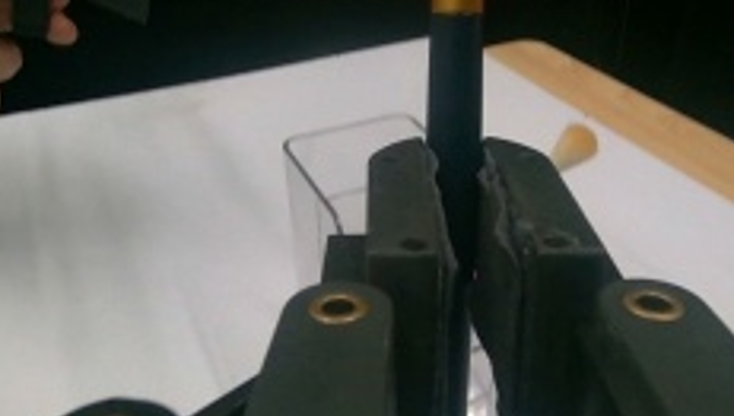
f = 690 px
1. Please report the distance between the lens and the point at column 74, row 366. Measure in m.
0.331 m.
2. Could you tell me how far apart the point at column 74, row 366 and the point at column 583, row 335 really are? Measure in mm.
307 mm.
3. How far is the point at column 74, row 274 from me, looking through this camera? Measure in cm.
38.5 cm.
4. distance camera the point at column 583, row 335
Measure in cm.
7.4 cm.
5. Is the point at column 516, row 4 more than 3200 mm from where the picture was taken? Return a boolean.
False
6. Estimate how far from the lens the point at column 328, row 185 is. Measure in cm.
31.5 cm.
